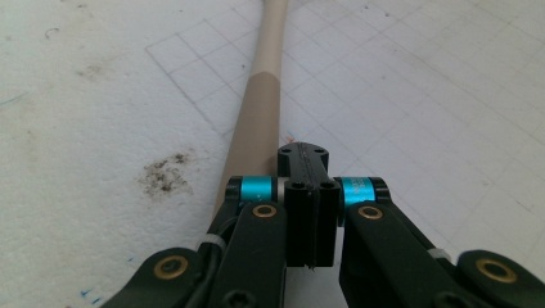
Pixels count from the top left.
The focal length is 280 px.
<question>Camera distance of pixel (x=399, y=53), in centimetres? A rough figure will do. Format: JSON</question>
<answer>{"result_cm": 16}</answer>
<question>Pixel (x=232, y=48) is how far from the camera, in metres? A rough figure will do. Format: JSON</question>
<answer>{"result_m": 0.15}</answer>
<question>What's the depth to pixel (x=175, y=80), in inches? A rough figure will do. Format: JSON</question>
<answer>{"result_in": 6}</answer>
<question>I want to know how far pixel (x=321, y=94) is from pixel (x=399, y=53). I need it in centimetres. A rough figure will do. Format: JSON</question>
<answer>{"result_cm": 6}</answer>
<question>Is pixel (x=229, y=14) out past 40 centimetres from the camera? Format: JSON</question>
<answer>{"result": false}</answer>
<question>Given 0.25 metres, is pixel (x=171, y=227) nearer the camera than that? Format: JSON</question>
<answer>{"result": true}</answer>
